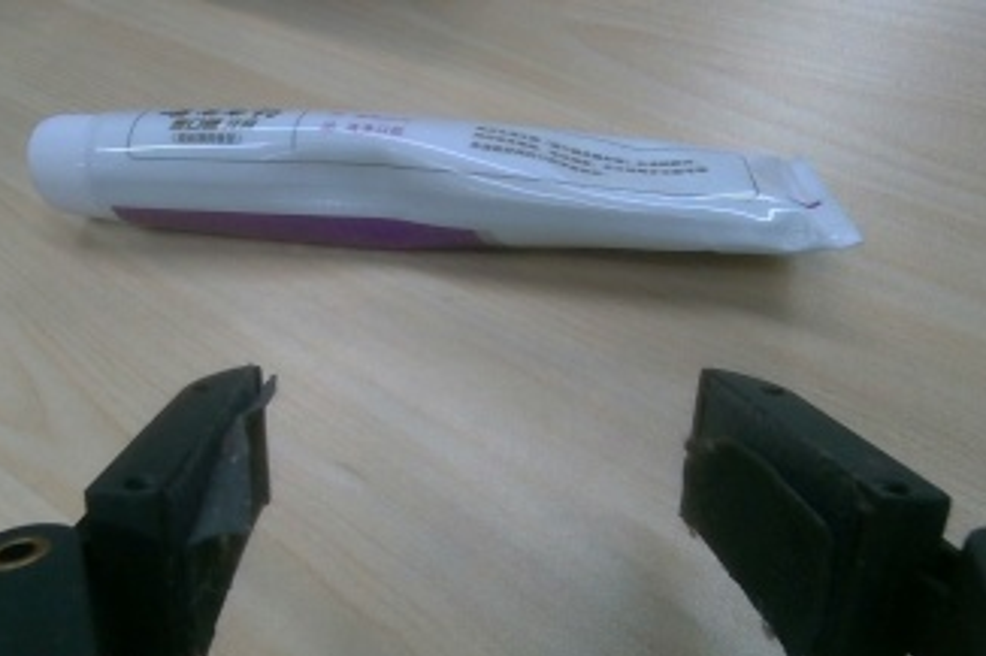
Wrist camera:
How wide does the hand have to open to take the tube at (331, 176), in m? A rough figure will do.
0.03 metres

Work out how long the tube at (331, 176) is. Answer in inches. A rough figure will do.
8 inches

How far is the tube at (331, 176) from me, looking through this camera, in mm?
159 millimetres

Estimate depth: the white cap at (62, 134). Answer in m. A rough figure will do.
0.17 metres

